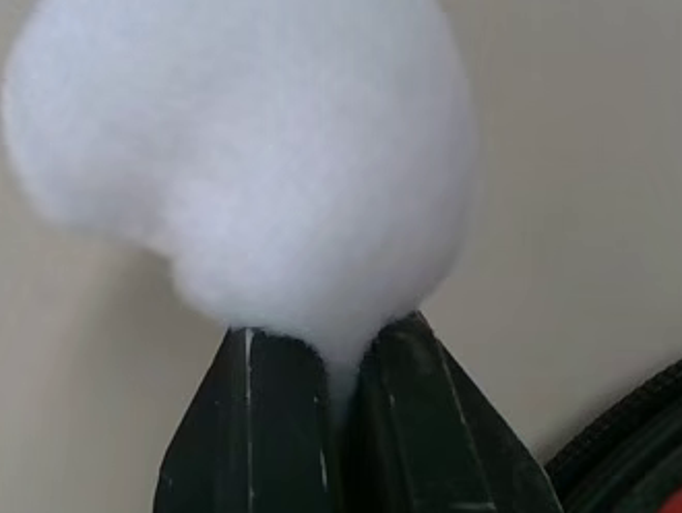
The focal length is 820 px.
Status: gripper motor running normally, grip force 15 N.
What's the depth to the white pompom charm at pixel (242, 141), in centimetres? Format: JSON
=> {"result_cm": 7.4}
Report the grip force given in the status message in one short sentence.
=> The grip force is 15 N.
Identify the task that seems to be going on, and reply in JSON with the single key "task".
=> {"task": "holding a fluffy white object in the gripper"}
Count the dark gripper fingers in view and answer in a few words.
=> Two gripper fingers.
Work out how far pixel (647, 435) is from the camera's viewpoint. Use centimetres. Format: JSON
=> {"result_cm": 13.1}
how far is it pixel (288, 203) to pixel (199, 427)
Use centimetres. Format: JSON
=> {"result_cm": 2.1}
Q: distance between the white pompom charm at pixel (242, 141) and pixel (236, 201), in centimetres? Format: JSON
=> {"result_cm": 0.6}
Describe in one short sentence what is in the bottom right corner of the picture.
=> It is part of a dark, curved object with a textured edge and a bit of red.
